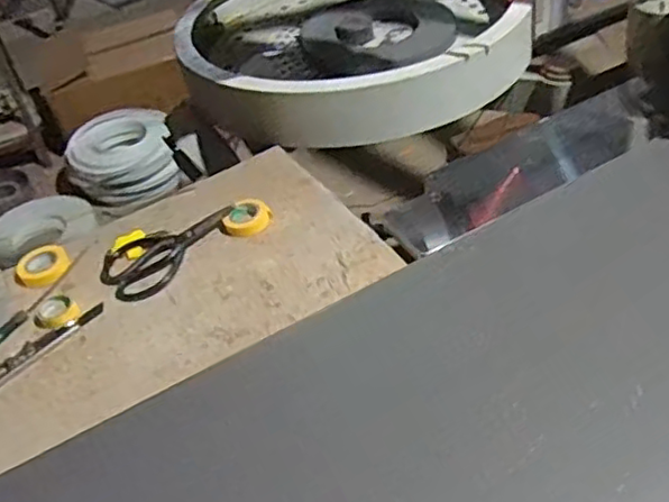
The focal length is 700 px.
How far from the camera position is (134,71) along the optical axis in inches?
106.85

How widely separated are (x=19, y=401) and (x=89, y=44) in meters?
2.216

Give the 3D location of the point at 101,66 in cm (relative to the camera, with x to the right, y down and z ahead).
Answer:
(-87.7, -69.4, 269.0)

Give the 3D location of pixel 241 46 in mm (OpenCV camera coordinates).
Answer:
(-179, -397, 1375)

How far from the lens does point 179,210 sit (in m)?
1.071

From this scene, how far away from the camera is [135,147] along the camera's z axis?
8.284ft

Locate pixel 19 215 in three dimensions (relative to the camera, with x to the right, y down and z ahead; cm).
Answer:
(-105.9, -12.1, 240.6)

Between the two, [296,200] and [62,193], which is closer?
[296,200]

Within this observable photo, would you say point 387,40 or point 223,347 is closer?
point 223,347

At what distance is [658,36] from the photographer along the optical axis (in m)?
1.061

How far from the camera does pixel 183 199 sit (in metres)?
1.097

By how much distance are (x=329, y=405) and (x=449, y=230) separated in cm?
55.3

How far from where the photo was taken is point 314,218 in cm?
95.8

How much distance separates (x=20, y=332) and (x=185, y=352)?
0.218 metres

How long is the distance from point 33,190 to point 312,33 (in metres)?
1.684

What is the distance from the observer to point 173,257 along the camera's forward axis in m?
0.945

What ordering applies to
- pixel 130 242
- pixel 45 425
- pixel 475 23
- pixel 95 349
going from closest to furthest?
1. pixel 45 425
2. pixel 95 349
3. pixel 130 242
4. pixel 475 23

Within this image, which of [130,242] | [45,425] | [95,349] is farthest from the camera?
[130,242]

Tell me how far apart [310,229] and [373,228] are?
3.35 inches

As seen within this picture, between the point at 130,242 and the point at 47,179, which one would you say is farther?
the point at 47,179

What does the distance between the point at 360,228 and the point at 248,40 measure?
2.038 ft

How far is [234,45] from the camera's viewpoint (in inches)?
54.62

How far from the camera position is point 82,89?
8.784 feet
